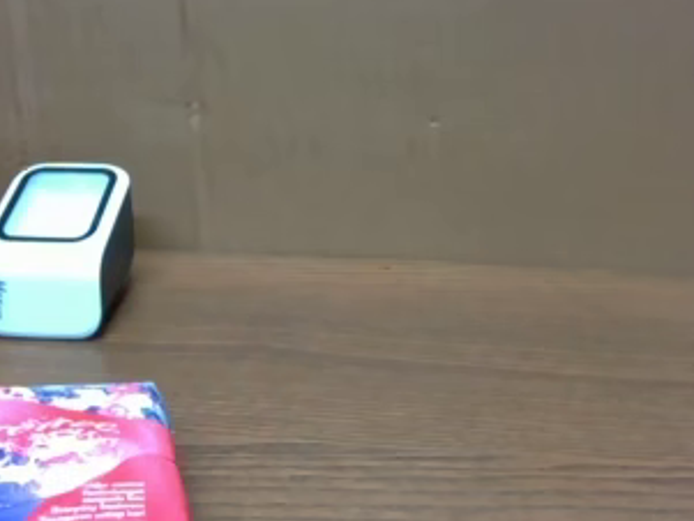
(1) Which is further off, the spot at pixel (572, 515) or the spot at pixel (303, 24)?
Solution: The spot at pixel (303, 24)
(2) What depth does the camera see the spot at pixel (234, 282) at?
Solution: 59.4 cm
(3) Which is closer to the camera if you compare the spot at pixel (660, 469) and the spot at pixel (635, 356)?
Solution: The spot at pixel (660, 469)
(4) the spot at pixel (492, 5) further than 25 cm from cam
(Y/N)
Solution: Y
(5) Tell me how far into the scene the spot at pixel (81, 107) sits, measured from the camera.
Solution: 61.7 cm
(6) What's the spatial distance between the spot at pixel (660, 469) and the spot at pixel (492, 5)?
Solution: 34.7 cm
